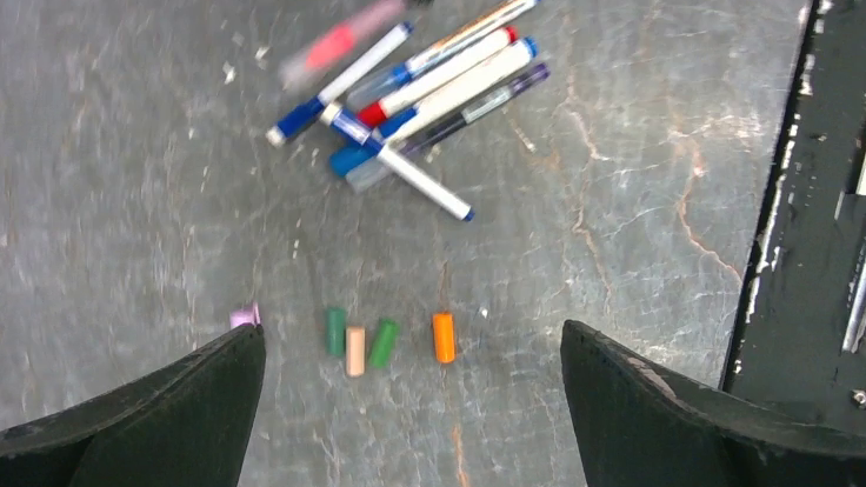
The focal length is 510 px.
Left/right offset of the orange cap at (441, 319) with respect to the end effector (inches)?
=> Right 0.7in.
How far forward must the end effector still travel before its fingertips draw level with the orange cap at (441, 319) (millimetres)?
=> About 104mm.
